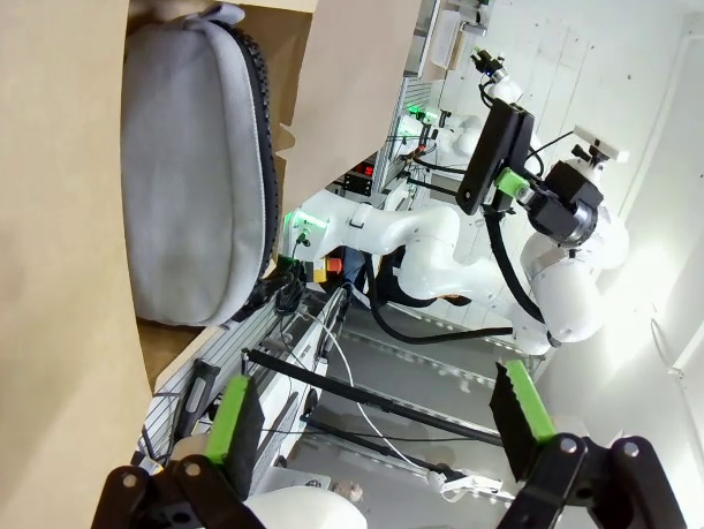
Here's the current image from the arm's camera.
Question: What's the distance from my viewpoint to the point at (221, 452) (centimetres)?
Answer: 9.9 centimetres

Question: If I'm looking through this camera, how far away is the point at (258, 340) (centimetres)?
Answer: 107.2 centimetres

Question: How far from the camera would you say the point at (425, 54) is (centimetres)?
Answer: 170.0 centimetres

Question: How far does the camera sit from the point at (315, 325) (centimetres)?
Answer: 122.6 centimetres

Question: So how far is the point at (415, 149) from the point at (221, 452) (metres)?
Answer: 2.126 metres

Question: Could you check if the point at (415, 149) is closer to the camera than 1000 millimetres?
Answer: no

